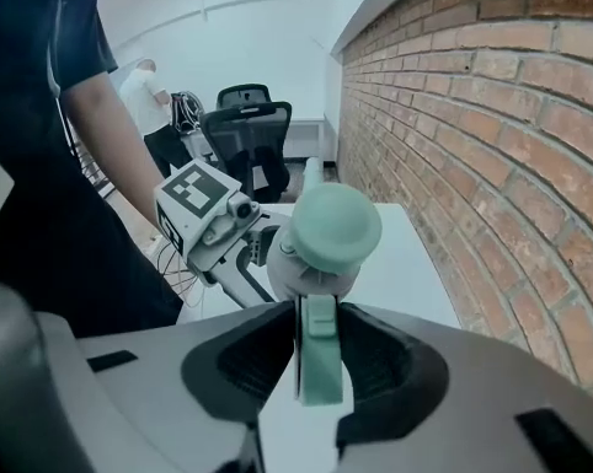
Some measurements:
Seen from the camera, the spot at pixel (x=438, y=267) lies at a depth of 15.0 in.
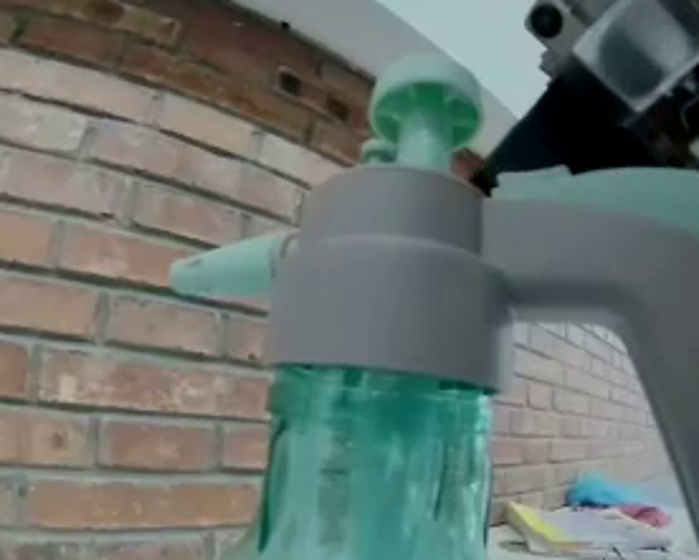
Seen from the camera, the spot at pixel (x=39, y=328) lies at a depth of 11.5 in.
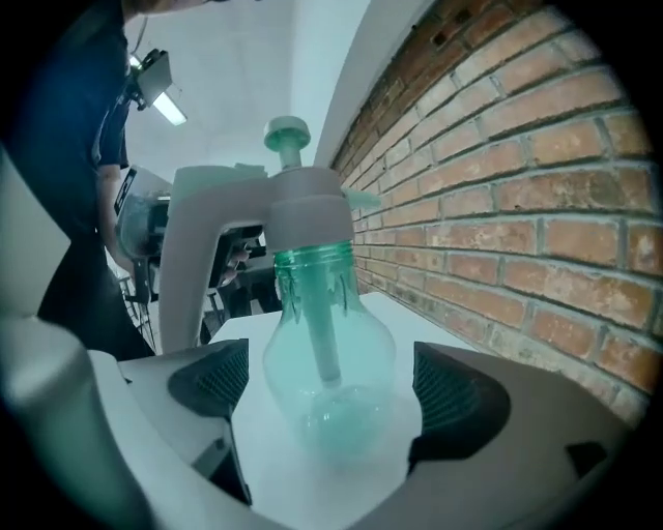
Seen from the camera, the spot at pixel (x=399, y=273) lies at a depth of 18.2 in.
